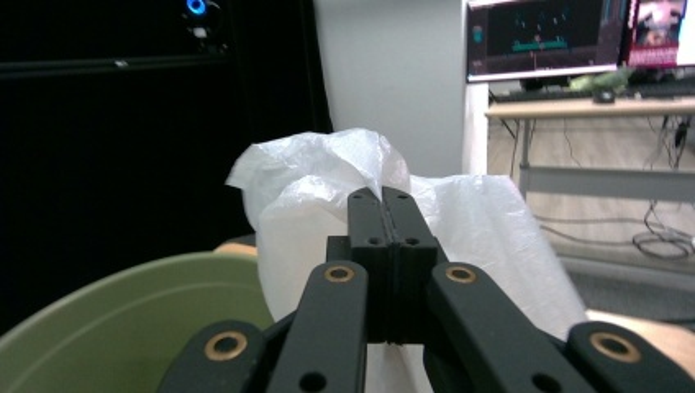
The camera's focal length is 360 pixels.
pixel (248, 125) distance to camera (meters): 1.60
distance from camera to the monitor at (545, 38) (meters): 1.52
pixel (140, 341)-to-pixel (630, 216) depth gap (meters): 1.61
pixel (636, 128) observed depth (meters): 3.54
